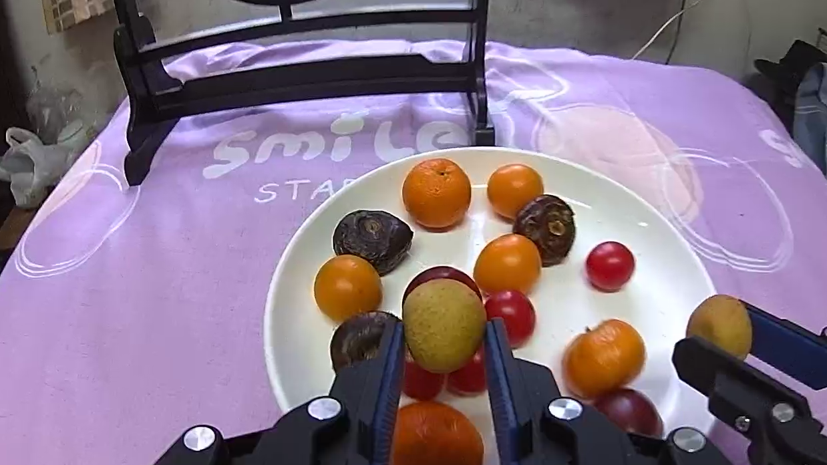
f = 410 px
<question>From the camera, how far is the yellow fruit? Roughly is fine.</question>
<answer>110 mm</answer>
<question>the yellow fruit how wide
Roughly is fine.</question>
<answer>23 mm</answer>
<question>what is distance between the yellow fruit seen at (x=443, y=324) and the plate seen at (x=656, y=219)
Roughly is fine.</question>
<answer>206 mm</answer>
